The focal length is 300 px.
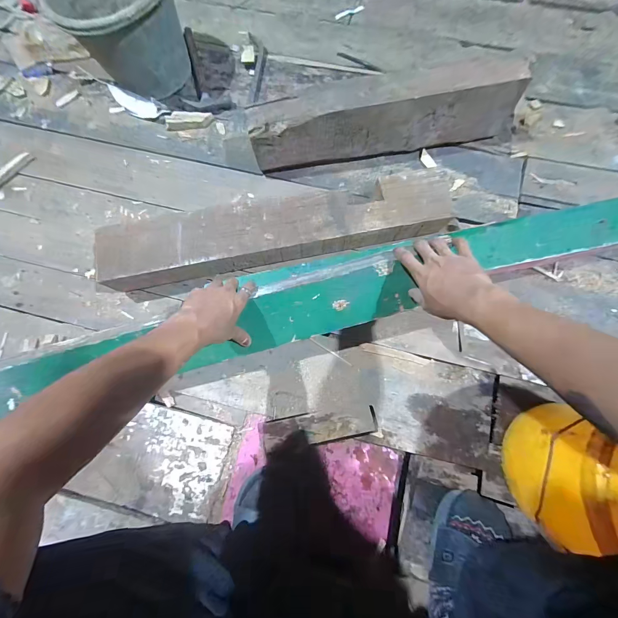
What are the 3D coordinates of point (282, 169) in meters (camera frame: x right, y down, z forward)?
(-0.064, -0.333, 0.726)

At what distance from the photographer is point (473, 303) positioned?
367 mm

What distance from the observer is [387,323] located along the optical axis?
61.5 centimetres

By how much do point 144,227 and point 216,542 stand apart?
0.533m

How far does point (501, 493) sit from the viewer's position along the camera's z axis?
0.529m

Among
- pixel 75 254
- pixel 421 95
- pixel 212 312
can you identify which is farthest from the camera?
pixel 75 254

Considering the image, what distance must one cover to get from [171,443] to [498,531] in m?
0.580

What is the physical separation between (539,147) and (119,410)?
3.162 ft

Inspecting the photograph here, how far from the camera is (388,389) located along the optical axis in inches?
23.29

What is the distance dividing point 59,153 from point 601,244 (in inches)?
48.79

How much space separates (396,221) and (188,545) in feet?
1.896

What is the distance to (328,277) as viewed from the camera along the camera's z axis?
50.8 cm

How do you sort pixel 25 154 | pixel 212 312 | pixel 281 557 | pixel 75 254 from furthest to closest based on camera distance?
pixel 25 154
pixel 75 254
pixel 281 557
pixel 212 312

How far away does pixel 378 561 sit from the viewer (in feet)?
1.676

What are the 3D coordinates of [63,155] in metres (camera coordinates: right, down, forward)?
(-0.614, -0.384, 0.760)

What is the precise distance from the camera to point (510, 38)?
33.35 inches

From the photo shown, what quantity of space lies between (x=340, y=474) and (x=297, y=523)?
10.7 centimetres

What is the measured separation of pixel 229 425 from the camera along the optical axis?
0.577 metres

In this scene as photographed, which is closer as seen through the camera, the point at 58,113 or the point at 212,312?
the point at 212,312

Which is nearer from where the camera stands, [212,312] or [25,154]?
[212,312]

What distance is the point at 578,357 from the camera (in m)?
0.260

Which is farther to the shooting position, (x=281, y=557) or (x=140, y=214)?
(x=140, y=214)

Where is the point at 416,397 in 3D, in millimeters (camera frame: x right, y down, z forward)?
(206, 170, 585)
